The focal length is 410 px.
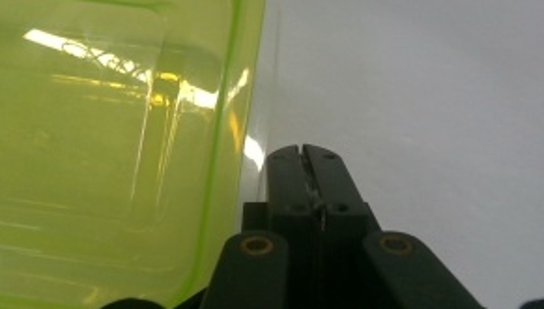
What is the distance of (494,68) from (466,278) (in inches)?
3.07

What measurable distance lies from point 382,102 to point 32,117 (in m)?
0.126

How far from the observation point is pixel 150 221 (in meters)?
0.133

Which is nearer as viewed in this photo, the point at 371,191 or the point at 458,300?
the point at 458,300

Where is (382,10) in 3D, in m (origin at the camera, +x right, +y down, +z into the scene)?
(0.043, -0.056, 0.158)

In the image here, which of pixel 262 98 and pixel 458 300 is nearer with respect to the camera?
pixel 458 300

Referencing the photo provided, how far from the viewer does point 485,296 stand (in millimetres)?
136

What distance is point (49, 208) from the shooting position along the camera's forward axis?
5.25 inches

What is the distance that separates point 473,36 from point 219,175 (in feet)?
0.360

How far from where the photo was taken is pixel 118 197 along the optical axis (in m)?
0.135

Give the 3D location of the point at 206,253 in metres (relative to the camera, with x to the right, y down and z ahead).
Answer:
(-0.021, 0.032, 0.130)

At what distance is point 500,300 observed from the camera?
13.5 cm

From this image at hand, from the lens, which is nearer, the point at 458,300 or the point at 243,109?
the point at 458,300

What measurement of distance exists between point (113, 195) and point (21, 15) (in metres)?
0.082

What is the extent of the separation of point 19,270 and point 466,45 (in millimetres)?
175

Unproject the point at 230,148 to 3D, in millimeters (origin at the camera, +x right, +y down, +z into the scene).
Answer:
(-14, -2, 139)

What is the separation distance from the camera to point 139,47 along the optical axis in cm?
15.1

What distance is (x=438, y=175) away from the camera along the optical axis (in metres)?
0.145

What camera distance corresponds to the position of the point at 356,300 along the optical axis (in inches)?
3.07

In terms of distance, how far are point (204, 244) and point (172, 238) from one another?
11mm

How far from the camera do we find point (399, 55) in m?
0.154
